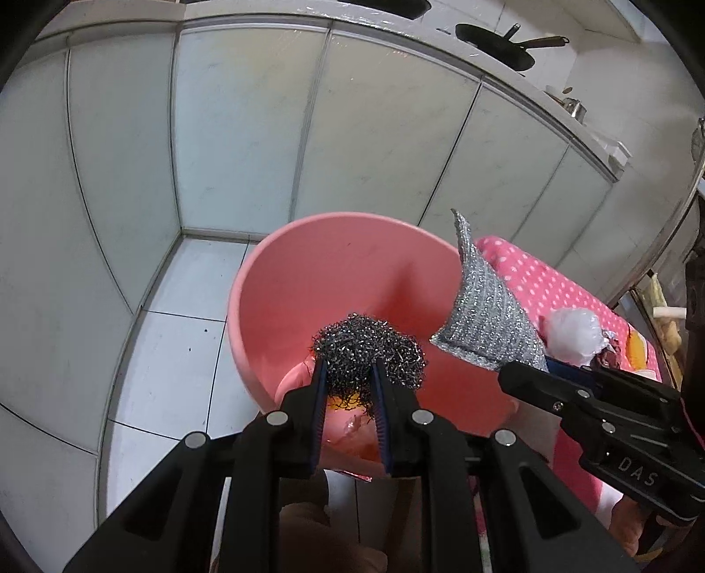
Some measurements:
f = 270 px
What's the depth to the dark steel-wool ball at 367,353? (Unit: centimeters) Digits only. 12.7
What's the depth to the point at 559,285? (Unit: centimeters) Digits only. 28.0
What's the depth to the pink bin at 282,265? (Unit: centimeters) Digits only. 22.2
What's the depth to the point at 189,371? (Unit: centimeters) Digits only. 55.1
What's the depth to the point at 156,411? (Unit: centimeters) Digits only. 46.8
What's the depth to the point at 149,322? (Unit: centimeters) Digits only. 58.9
